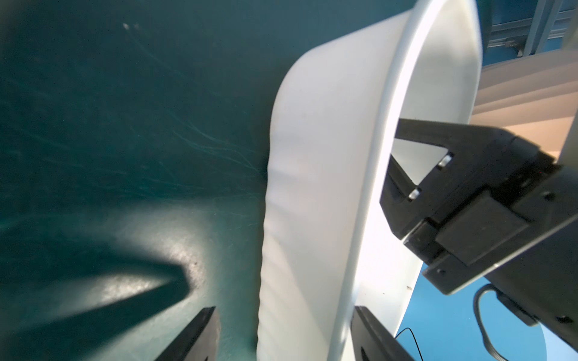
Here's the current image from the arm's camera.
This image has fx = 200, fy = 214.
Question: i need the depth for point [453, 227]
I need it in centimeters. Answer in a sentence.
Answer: The camera is 10 cm from point [453, 227].

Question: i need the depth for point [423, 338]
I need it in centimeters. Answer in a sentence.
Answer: The camera is 64 cm from point [423, 338].

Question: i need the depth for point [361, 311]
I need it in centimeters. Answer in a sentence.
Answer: The camera is 8 cm from point [361, 311].

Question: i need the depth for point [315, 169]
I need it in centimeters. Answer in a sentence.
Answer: The camera is 8 cm from point [315, 169].

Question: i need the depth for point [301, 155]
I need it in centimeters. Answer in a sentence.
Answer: The camera is 8 cm from point [301, 155].

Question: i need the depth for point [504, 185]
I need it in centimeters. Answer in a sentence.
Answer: The camera is 9 cm from point [504, 185].

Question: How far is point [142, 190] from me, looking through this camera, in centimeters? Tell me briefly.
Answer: Depth: 8 cm.

